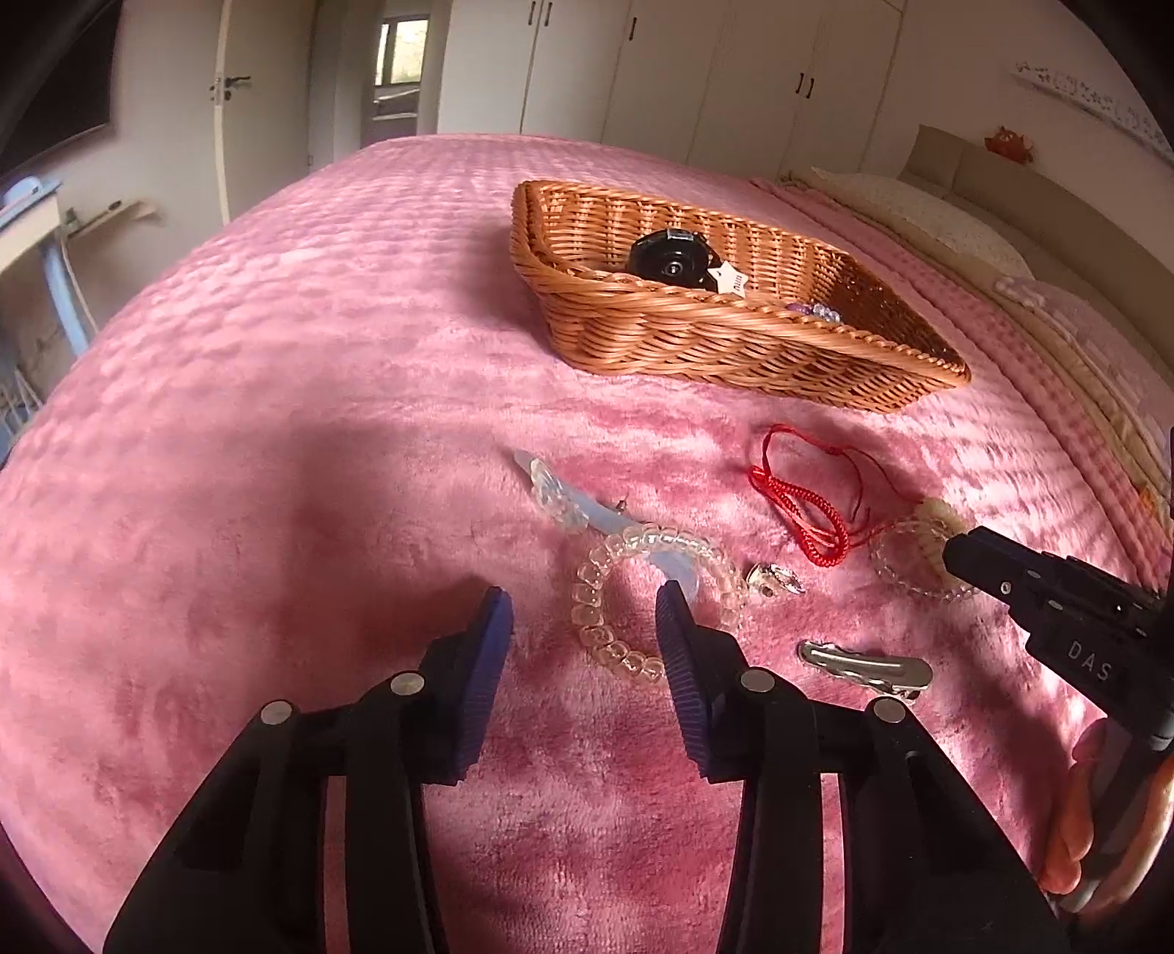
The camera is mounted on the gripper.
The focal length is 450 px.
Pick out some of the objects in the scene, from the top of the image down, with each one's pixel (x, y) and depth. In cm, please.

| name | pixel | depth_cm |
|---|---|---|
| white star tag | [728, 279] | 20.9 |
| brown wicker basket | [830, 332] | 17.2 |
| translucent blue hair clip | [569, 506] | 15.1 |
| red braided cord necklace | [825, 547] | 16.4 |
| silver hair clip | [770, 580] | 15.0 |
| clear beaded bracelet | [613, 654] | 12.1 |
| silver hair clip | [903, 678] | 11.9 |

